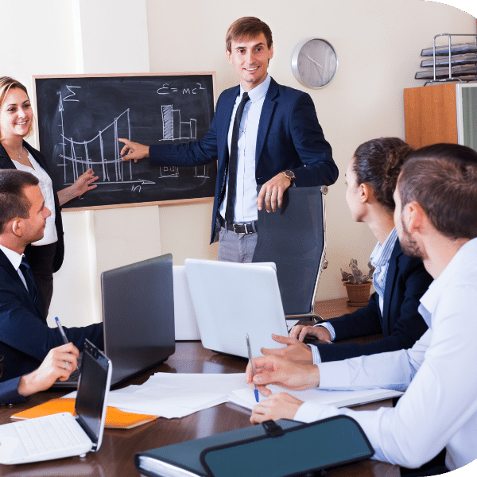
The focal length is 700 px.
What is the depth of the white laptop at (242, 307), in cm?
195.8
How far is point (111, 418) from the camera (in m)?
1.593
